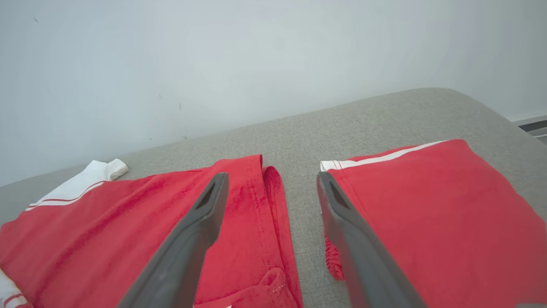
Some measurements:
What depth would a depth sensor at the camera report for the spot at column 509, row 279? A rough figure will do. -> Close to 14 centimeters.
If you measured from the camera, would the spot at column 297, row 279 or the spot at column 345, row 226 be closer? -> The spot at column 345, row 226 is the nearer one.
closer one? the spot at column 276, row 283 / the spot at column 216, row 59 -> Closer: the spot at column 276, row 283
